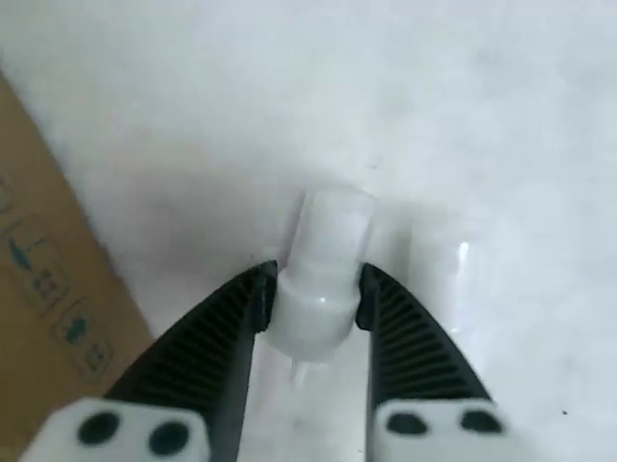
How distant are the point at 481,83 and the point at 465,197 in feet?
0.089

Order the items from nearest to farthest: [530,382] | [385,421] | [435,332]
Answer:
[385,421], [435,332], [530,382]

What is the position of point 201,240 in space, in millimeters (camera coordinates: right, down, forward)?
(-31, 2, 116)

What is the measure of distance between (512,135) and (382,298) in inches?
1.96

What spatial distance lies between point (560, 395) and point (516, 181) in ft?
0.247

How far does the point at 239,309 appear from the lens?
0.350ft

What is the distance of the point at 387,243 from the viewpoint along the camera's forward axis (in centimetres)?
11.5

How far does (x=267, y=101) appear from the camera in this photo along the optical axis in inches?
3.94

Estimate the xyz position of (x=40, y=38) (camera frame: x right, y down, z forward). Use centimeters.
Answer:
(-6.1, -4.3, 9.6)

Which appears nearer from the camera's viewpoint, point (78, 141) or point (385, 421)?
point (385, 421)

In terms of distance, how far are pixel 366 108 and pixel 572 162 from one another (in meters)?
0.051

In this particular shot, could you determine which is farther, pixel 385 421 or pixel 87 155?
pixel 87 155

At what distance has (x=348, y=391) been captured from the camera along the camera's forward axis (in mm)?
139

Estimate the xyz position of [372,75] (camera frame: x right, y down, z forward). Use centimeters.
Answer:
(1.2, -3.5, 9.7)

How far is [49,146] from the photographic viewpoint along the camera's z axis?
0.350 ft

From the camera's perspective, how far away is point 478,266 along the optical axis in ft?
0.383

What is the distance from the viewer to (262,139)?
10.4 cm

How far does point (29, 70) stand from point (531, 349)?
0.495 ft

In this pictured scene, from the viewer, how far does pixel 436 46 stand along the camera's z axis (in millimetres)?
94

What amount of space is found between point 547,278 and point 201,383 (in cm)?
9.2

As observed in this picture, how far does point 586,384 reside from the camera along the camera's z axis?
134 mm

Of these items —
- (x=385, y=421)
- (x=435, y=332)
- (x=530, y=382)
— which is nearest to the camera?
(x=385, y=421)

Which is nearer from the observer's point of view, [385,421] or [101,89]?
[385,421]
